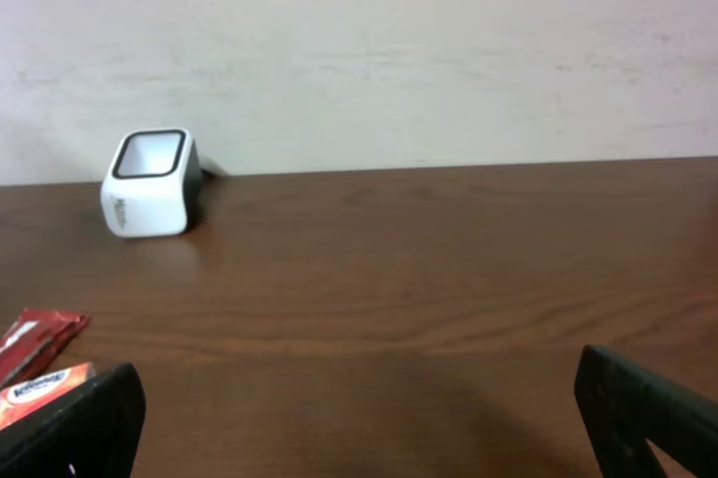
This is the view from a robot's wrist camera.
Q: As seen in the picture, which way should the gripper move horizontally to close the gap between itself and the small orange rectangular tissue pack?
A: Left
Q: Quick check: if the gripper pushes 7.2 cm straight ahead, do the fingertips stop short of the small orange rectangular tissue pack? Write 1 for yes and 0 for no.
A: 1
